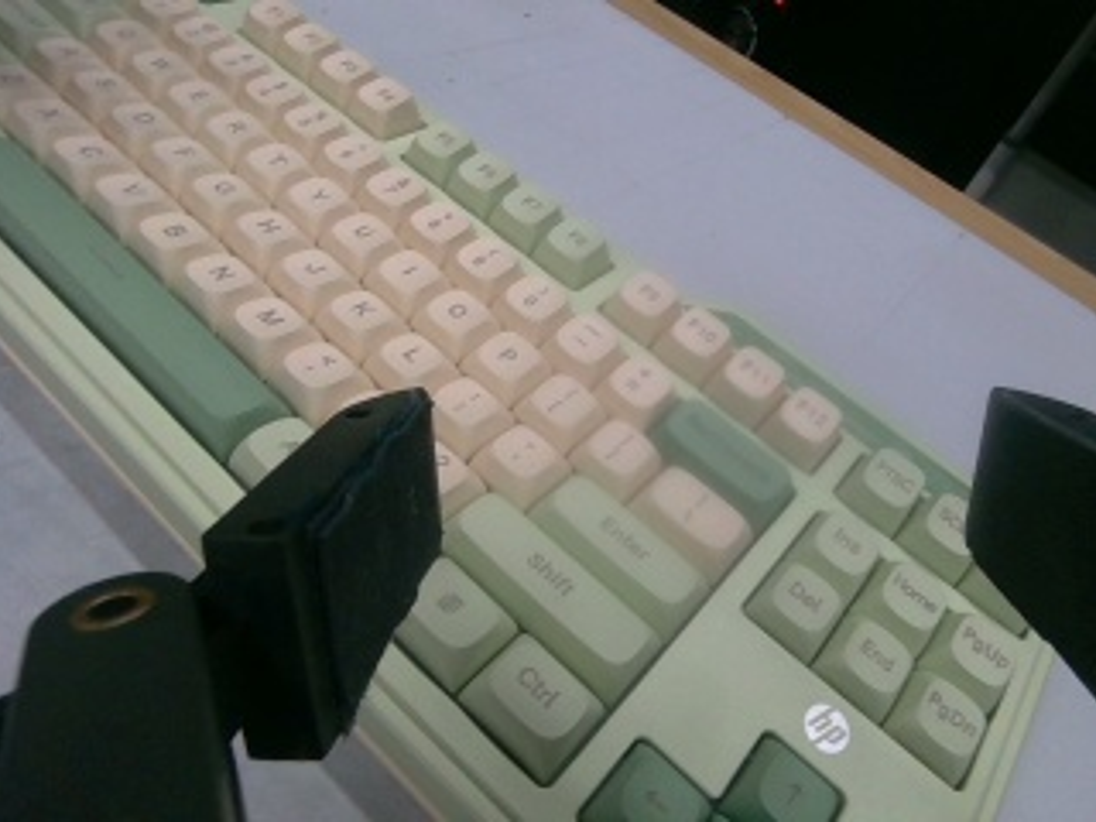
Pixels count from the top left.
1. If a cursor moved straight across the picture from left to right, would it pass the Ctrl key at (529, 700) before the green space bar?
no
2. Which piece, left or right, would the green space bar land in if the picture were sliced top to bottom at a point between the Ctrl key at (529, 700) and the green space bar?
left
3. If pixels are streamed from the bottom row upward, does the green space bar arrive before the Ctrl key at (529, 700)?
no
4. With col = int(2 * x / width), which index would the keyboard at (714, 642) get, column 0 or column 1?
column 1
